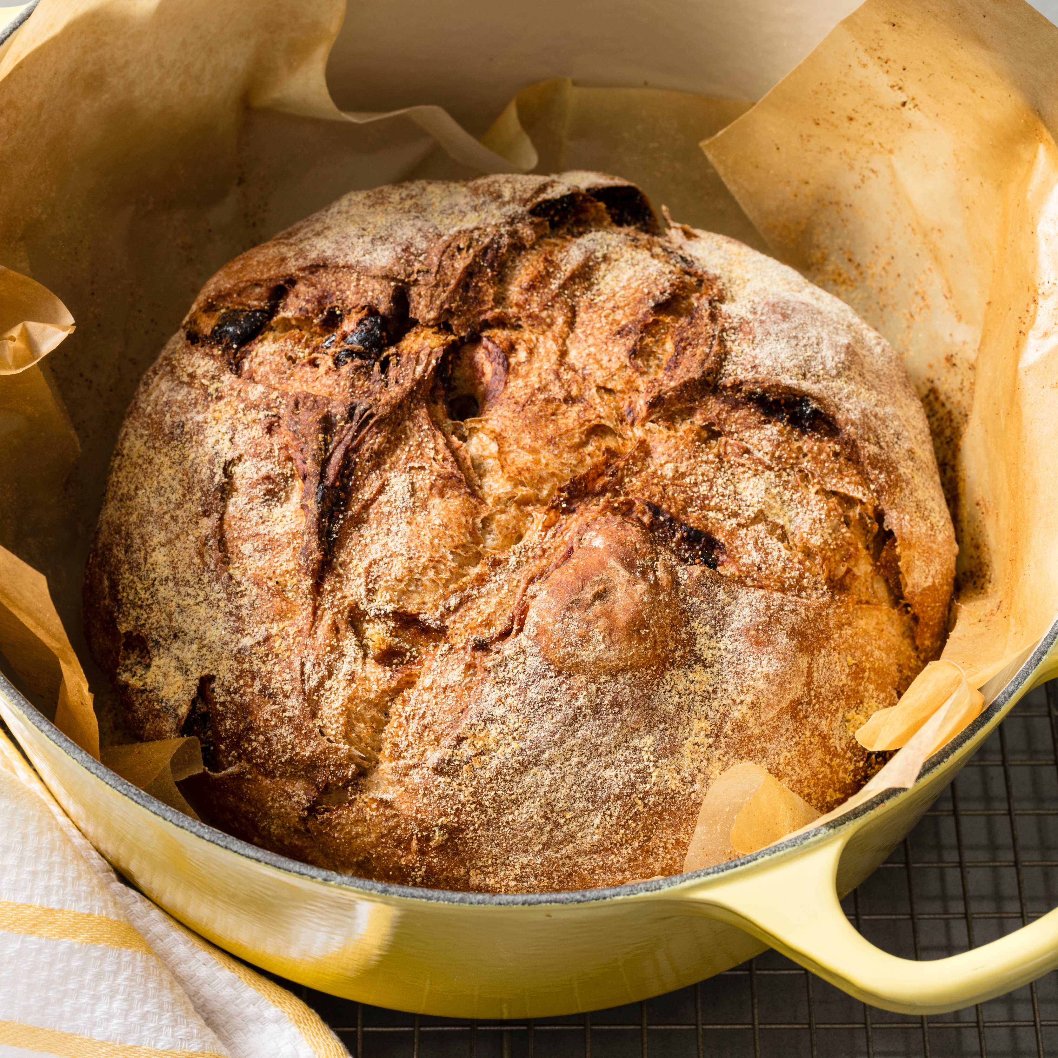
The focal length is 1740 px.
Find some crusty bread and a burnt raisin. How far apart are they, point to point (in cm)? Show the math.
Crusty bread: at (516, 534), depth ≈ 41.8 cm
Burnt raisin: at (795, 413), depth ≈ 43.5 cm
Offset across the image ≈ 7.6 cm
Depth offset = 43.5 − 41.8 = 1.7 cm
Straight-line distance = √(offset across the image² + depth offset²) = √(7.6² + 1.7²) = 7.8 cm
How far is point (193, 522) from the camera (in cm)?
42.5
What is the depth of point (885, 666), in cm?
42.7
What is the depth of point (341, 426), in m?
0.420
